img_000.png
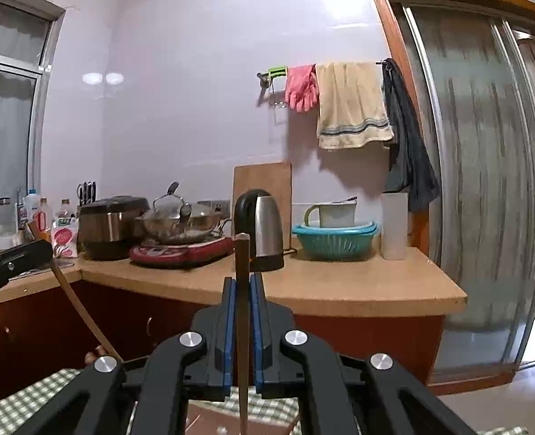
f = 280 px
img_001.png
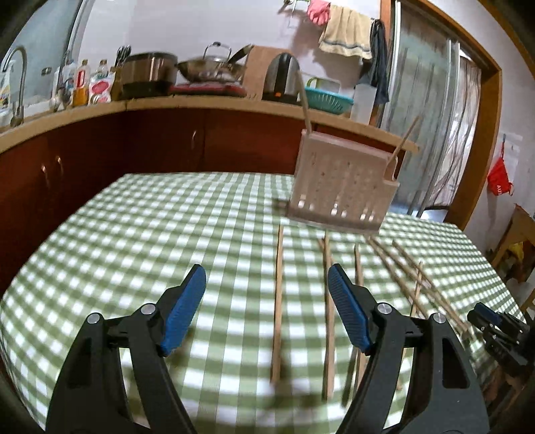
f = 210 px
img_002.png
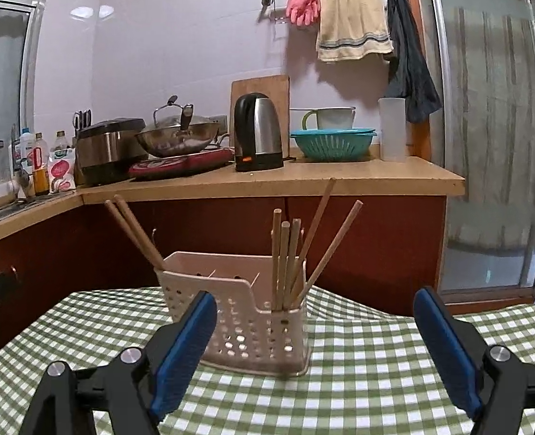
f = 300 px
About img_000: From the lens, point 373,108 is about 0.91 meters away.
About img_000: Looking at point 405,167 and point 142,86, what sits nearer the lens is point 405,167.
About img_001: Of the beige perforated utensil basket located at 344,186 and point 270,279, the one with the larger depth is the beige perforated utensil basket located at 344,186.
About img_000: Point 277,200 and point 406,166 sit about 0.52 meters from each other.
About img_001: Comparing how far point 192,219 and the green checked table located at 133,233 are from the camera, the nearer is the green checked table located at 133,233.
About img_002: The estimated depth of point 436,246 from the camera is 0.61 meters.
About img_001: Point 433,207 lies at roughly 1.62 meters from the camera.
